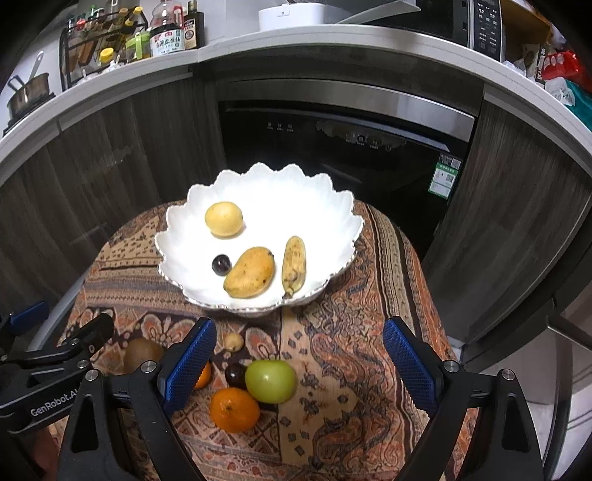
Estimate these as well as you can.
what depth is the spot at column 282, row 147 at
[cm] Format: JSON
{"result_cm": 49.9}

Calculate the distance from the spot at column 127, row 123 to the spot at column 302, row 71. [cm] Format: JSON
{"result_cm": 39.4}

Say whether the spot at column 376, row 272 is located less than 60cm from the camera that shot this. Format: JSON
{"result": true}

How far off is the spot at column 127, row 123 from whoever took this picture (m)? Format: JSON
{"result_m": 0.333}

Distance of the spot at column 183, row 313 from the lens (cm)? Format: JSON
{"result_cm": 26.8}

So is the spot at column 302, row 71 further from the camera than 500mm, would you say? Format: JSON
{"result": false}

